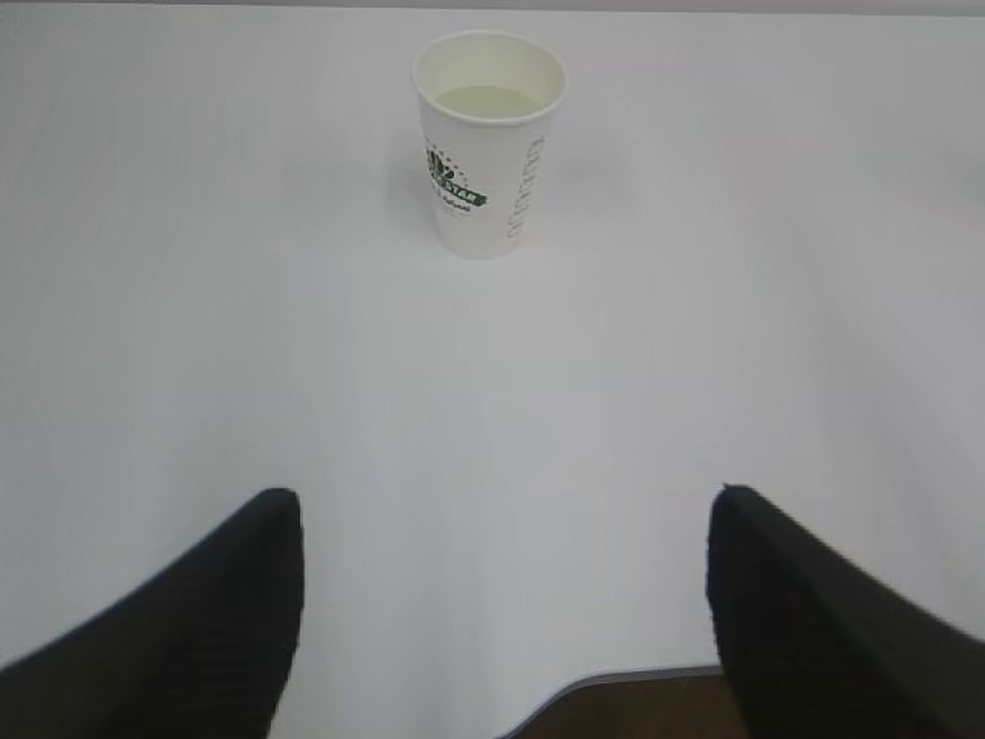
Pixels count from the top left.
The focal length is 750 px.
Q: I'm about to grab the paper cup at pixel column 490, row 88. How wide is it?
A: 7.0 cm, roughly.
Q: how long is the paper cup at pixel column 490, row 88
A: Probably 12.5 cm.
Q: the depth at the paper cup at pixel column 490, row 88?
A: That's 46.4 cm.
